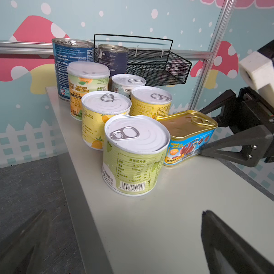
What do the fingertips have to move, sideways, up/down and forward/back, to reach the green tin at pixel (130, 154)?
=> 0.7cm right, then 0.5cm up, then 5.9cm forward
How far ahead, along the approach direction, is the flat gold tin at pixel (184, 128) from the gripper fingers?
A) 13.7cm B) 6.6cm C) 3.1cm
=> A
So is the flat gold tin at pixel (184, 128) left of the fingers, or right of them?
A) left B) right
=> B
